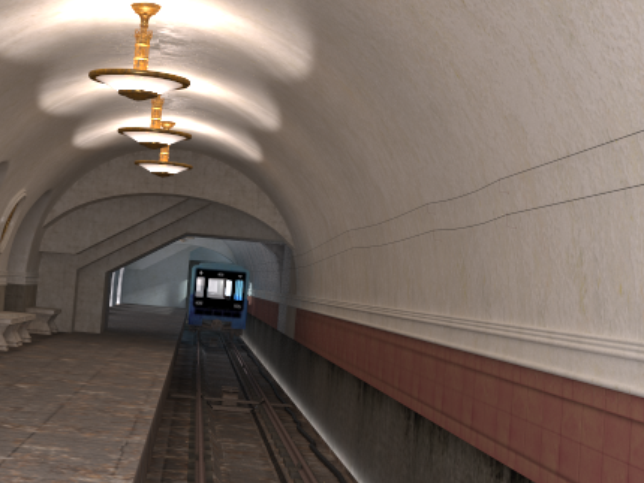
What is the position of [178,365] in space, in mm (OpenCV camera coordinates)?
(-3965, 3442, 36816)

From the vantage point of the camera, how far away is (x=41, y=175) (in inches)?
895

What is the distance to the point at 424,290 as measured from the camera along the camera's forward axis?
496 inches

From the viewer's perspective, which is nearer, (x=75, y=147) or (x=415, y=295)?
(x=415, y=295)

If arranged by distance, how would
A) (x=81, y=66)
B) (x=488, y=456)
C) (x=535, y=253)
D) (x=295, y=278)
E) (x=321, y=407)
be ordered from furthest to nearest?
(x=295, y=278) > (x=321, y=407) > (x=81, y=66) > (x=488, y=456) > (x=535, y=253)

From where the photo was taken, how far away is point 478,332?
400 inches

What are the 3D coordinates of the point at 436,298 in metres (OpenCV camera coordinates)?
(1.00, 0.50, 11.98)

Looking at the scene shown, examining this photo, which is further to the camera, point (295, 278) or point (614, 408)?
point (295, 278)

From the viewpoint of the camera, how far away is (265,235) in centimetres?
2983

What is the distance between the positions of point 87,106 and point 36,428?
29.8ft

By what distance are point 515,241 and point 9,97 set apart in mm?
8605

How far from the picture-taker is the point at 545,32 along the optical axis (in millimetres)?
6930

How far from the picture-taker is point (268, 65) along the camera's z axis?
14.3 metres

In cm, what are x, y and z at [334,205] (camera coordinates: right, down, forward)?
(17, -50, 1837)

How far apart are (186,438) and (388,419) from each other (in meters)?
5.76

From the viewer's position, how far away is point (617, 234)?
270 inches

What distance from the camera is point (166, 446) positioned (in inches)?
742

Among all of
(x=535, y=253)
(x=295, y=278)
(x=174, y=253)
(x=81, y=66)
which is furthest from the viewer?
(x=174, y=253)

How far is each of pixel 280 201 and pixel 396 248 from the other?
11.6 meters

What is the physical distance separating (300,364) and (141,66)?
49.7ft

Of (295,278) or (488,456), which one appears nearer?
(488,456)

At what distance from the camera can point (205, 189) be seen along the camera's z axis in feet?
89.5

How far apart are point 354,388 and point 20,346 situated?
662 centimetres
